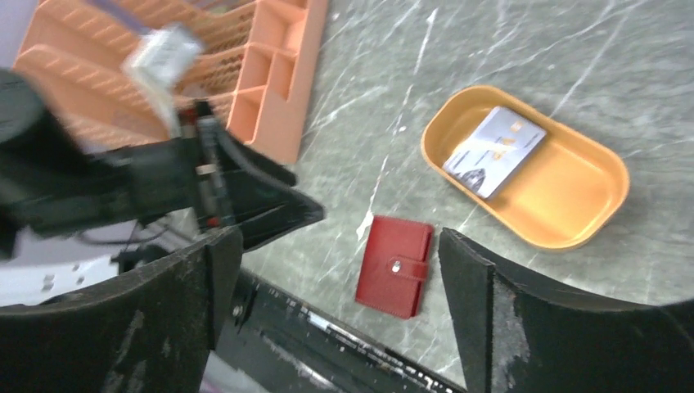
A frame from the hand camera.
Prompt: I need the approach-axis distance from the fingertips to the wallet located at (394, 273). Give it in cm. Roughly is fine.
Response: 10 cm

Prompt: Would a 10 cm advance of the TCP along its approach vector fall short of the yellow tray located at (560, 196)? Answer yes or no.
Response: Yes

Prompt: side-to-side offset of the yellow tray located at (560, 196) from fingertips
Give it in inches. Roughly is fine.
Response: Right: 8 in

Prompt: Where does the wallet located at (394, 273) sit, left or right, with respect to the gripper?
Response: Right

